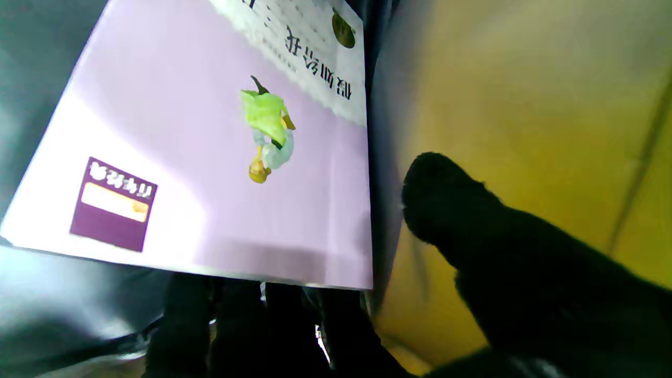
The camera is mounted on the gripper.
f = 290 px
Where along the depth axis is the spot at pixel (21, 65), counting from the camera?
0.094 meters
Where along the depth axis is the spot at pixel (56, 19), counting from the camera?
0.100 meters
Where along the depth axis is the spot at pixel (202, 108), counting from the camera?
0.098 meters
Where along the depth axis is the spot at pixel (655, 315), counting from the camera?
0.046 meters
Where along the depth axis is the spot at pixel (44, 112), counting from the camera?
0.101 meters
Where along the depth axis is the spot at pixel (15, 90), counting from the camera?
0.093 meters
